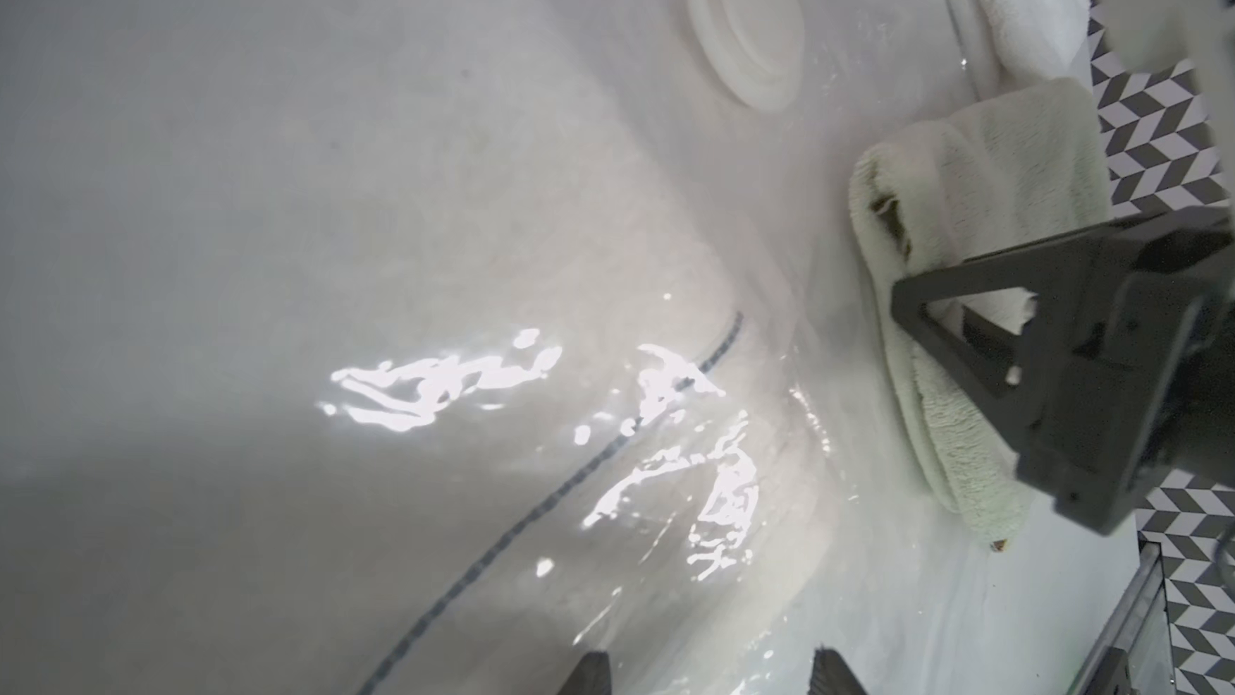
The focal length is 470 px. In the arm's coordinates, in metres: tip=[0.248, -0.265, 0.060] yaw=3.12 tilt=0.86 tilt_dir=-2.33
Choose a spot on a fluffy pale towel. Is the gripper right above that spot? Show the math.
Fluffy pale towel: at (992, 178)
Where the gripper would land: (571, 592)
Error right in the picture: about 0.178 m
Error up in the picture: about 0.147 m
Picture right, in the arm's axes = (cos(yaw), sin(yaw)) = (cos(3.12), sin(3.12)) = (-1.000, 0.022)
Picture up, in the arm's axes = (-sin(yaw), cos(yaw)) = (-0.022, -1.000)
Move = error right * picture right + error up * picture up = 0.178 * (-1.000, 0.022) + 0.147 * (-0.022, -1.000) = (-0.181, -0.143) m
New position = tip + move = (0.248, -0.265) + (-0.181, -0.143) = (0.067, -0.408) m
Distance to move = sqrt((-0.181)^2 + (-0.143)^2) = 0.231 m
Lined up (within 0.02 m)? 0.231 >= 0.02, so no
